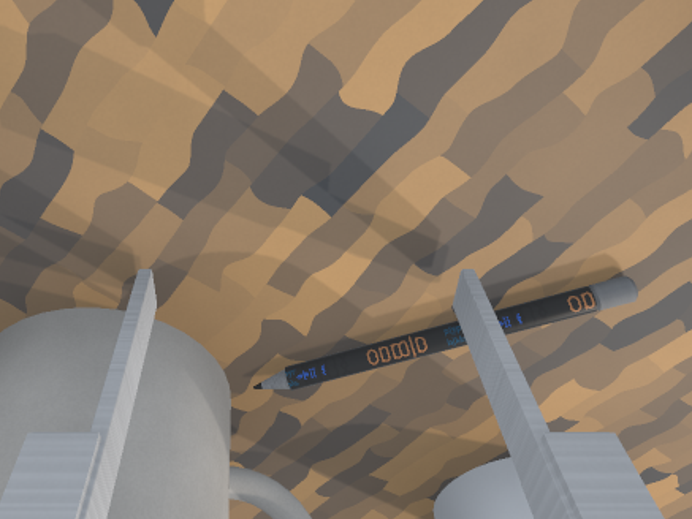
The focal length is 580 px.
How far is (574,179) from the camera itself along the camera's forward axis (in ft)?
0.52

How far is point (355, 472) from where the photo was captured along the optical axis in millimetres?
231

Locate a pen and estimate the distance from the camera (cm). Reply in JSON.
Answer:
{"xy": [453, 336], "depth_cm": 17.9}

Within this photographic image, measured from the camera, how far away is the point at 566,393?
0.21 meters

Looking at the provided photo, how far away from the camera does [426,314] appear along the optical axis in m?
0.18

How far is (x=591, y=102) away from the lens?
144 millimetres

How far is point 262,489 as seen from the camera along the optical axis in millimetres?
187

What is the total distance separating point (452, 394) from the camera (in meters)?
0.21

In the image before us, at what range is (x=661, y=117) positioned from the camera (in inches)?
5.91

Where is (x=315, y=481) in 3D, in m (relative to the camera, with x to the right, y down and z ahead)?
(-0.013, 0.088, 0.232)

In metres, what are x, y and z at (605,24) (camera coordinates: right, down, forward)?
(0.055, -0.051, 0.133)
